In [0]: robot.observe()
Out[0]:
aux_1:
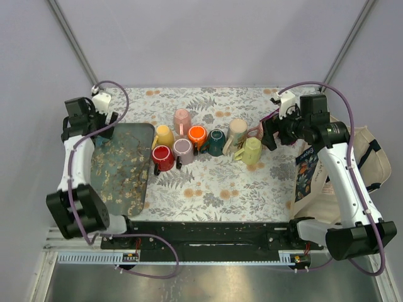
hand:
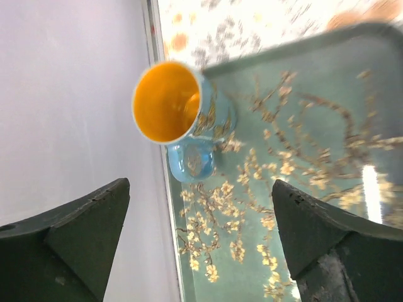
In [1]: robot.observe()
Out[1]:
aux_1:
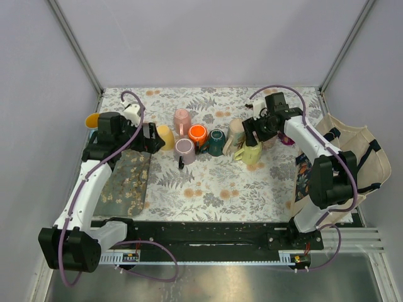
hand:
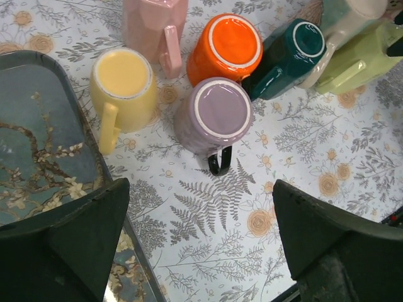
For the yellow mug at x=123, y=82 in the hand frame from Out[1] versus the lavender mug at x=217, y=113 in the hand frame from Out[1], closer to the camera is the yellow mug.
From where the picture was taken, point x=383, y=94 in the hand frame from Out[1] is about 0.483m away.
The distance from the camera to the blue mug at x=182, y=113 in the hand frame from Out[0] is 0.344m.
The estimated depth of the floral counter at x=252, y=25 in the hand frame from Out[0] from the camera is 0.331m.
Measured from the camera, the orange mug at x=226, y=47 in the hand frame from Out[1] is 0.303m away.
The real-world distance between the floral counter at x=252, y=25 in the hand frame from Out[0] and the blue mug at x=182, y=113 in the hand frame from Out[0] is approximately 0.152m.
